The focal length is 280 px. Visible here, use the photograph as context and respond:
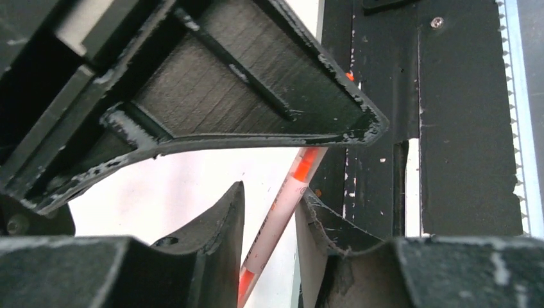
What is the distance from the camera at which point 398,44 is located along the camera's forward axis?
0.830ft

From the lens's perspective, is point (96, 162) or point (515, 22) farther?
point (515, 22)

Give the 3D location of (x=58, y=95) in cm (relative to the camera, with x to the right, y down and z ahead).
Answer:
(-6.0, -1.7, 7.6)

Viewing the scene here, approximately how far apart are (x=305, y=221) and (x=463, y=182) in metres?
0.170

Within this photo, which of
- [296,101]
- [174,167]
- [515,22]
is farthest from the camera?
[174,167]

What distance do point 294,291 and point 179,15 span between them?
23.2 centimetres

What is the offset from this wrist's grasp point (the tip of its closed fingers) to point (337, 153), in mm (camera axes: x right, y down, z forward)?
(61, -19, 105)

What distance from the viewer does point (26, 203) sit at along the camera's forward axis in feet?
0.270

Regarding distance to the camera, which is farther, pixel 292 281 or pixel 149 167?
pixel 149 167

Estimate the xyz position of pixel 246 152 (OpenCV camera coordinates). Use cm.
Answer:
(-2.9, -0.3, 30.4)

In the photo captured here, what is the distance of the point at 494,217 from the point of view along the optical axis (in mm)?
187

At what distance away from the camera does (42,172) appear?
81 millimetres

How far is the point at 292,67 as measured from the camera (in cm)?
9.3

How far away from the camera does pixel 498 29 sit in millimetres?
216

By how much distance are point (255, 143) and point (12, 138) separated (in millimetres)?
72

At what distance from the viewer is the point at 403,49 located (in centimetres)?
24.9

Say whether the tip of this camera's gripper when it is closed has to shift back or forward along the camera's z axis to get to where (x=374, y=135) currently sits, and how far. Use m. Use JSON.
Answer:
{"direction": "back", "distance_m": 0.044}

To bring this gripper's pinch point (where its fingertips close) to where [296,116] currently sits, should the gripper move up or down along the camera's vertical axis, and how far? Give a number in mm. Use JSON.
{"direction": "up", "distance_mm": 32}

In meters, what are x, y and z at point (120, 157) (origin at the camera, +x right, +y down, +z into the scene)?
(-0.049, 0.001, 0.088)

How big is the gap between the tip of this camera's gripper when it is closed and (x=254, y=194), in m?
0.139

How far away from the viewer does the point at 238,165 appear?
0.304m

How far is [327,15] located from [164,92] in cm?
27.1

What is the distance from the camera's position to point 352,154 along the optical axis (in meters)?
0.247

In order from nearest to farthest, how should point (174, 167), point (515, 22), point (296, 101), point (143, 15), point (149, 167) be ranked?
point (143, 15), point (296, 101), point (515, 22), point (174, 167), point (149, 167)

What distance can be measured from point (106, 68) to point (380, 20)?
266 mm

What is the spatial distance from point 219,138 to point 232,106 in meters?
0.012

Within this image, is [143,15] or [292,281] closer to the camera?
[143,15]
